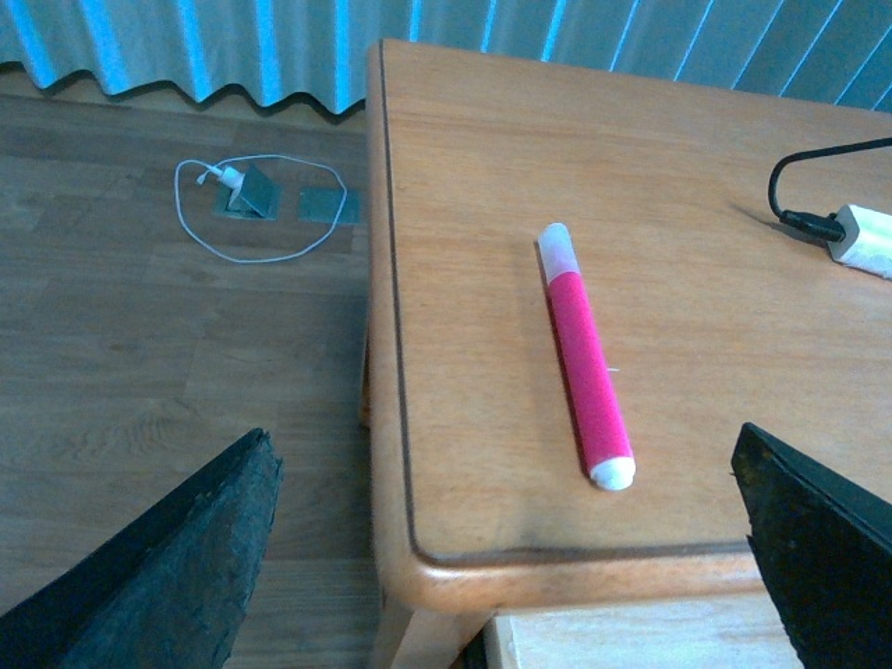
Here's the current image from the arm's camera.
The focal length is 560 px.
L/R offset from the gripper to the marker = 43mm right
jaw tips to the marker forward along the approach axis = 100mm
